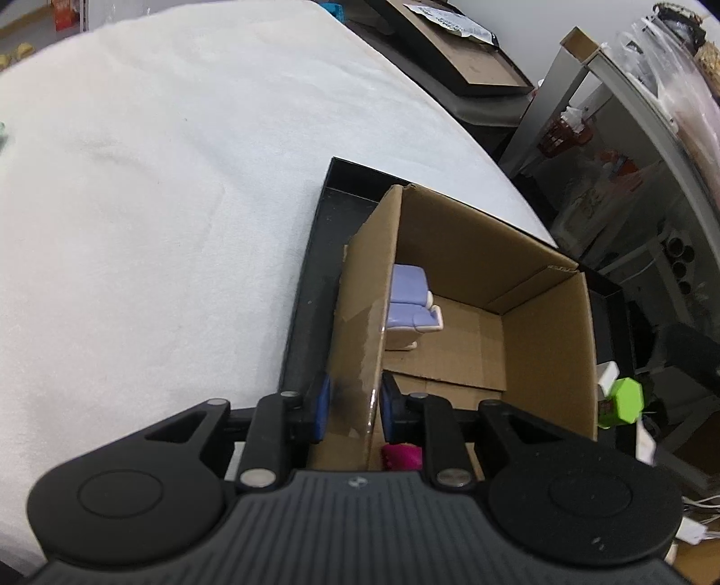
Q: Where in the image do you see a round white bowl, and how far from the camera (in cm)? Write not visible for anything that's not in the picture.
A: not visible
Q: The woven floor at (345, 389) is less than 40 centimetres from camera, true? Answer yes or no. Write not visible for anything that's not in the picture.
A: not visible
